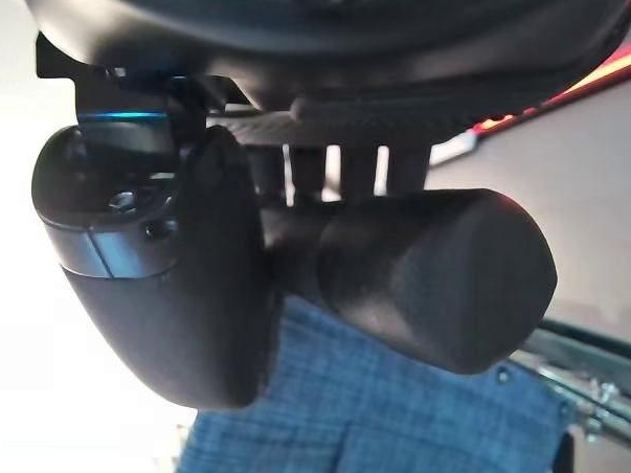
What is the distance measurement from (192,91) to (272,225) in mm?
46

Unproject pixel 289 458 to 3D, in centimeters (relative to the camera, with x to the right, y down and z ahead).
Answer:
(-1.4, 11.8, 16.3)

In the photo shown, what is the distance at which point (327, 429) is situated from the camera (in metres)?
0.175

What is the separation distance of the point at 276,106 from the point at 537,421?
349 millimetres

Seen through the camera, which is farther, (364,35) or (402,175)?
(402,175)

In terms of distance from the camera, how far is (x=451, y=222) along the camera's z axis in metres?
0.061

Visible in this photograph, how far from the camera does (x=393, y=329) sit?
6.3 centimetres

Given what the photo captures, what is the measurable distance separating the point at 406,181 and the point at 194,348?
0.087 m

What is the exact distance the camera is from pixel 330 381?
17.8 cm

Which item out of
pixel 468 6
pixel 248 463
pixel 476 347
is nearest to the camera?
pixel 468 6

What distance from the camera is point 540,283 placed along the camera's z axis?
69 millimetres

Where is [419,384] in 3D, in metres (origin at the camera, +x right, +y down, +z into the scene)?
(0.071, 0.101, 0.210)

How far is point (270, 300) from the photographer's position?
0.083m

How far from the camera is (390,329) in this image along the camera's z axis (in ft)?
0.207

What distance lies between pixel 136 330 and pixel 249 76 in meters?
0.052

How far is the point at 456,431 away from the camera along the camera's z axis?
22.2 cm

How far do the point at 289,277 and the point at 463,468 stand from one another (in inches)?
9.48

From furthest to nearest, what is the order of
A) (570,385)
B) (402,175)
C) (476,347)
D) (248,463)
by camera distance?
(570,385) > (248,463) > (402,175) > (476,347)

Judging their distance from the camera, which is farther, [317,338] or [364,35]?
[317,338]

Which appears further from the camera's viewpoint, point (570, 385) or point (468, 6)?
point (570, 385)

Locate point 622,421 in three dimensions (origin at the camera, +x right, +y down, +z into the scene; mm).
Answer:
(268, 162, 260)

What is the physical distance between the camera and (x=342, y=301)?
0.072 m

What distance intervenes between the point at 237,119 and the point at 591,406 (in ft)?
1.260
